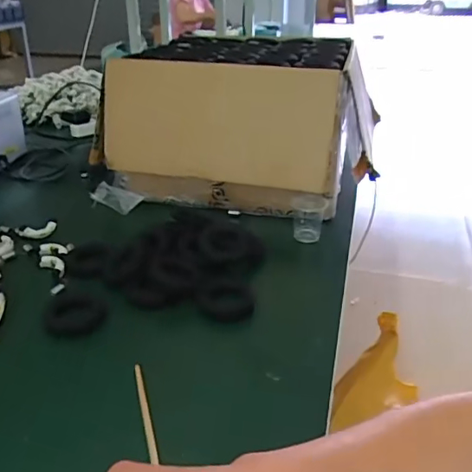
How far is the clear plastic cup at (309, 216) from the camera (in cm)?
83.1
